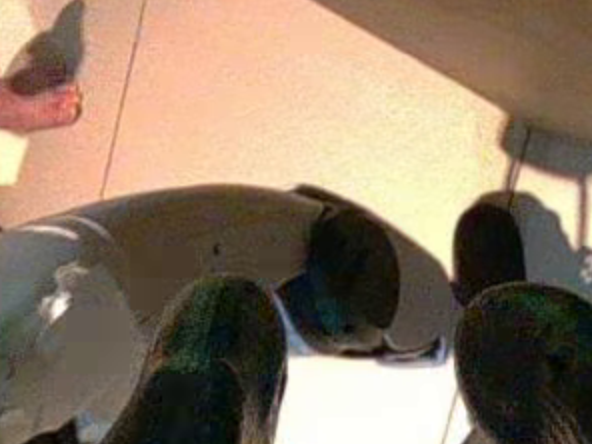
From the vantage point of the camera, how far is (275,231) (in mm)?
395

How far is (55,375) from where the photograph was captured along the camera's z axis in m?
0.275

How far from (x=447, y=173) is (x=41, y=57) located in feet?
1.991

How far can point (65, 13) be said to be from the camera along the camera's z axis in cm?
104.1

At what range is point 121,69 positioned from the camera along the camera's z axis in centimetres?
96.4

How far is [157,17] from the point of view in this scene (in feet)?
3.079

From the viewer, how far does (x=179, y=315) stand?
9.6 cm

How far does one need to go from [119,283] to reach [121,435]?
0.237 meters

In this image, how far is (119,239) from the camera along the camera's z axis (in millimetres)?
311

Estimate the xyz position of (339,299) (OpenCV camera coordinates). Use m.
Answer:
(0.022, 0.040, 0.419)

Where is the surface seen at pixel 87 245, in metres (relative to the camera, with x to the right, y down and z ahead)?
(-0.076, 0.009, 0.296)

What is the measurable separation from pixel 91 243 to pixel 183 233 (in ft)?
0.180

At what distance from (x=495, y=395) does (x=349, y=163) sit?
67.3 cm

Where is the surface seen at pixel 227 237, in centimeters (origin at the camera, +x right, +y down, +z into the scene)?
(-3.1, 0.7, 36.7)

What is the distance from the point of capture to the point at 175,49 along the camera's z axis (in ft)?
3.000

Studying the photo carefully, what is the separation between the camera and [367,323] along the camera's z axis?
17.09 inches

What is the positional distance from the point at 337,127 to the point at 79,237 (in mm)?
498
